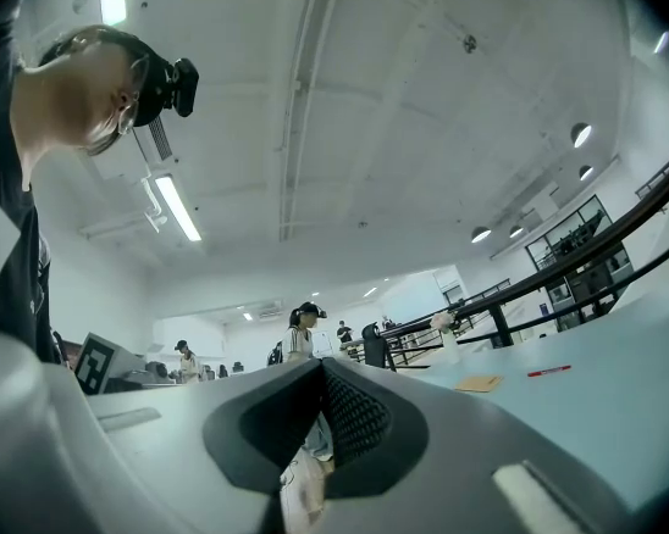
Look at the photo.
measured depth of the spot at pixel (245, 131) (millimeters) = 1954
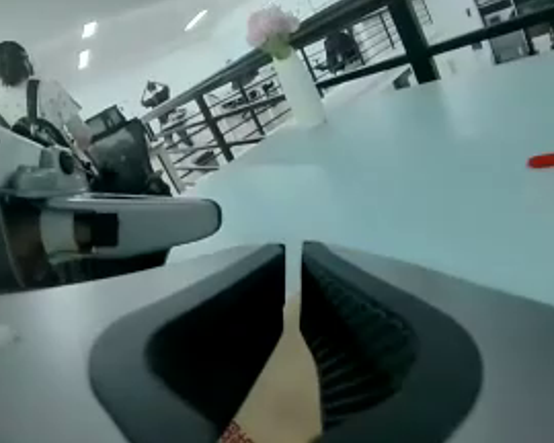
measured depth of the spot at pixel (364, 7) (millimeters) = 689
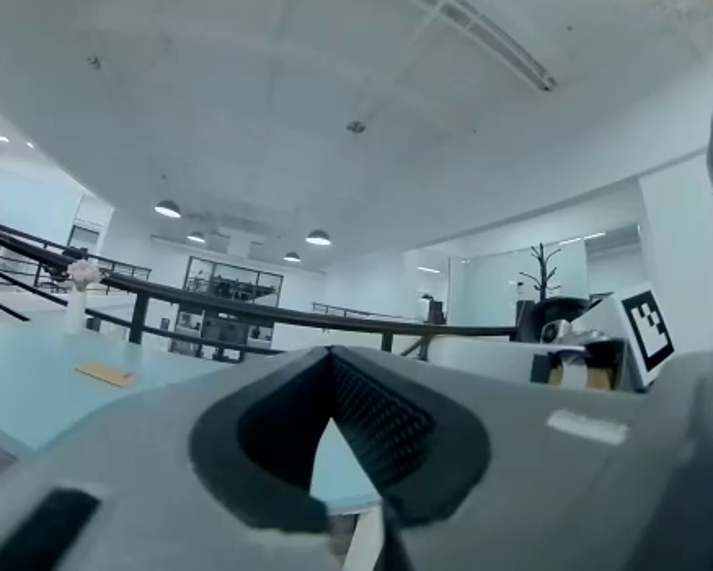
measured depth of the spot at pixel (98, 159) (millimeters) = 2504
